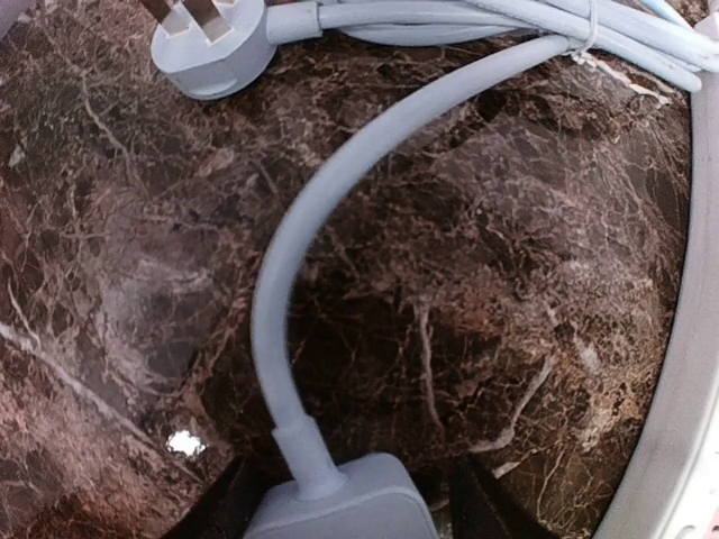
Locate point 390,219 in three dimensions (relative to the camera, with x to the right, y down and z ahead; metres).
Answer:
(0.011, -0.014, 0.105)

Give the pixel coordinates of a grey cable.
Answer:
(281,291)

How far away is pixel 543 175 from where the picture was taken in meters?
0.109

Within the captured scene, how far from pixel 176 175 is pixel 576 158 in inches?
4.99

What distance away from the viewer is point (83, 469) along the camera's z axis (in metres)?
0.092

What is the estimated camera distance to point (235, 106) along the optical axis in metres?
0.105

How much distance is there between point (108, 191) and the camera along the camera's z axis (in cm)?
10.0

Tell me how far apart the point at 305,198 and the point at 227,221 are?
0.037 m

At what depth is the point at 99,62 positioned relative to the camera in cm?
10.4

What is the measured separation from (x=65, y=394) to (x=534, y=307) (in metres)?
0.147

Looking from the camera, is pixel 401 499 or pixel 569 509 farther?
pixel 569 509

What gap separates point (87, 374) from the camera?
0.313 feet

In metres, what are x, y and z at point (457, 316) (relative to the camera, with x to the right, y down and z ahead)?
(0.030, 0.012, 0.103)

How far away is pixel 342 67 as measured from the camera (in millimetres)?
108

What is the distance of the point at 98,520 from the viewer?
0.298ft

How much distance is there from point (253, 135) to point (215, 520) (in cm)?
9.8

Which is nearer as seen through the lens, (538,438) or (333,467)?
(333,467)
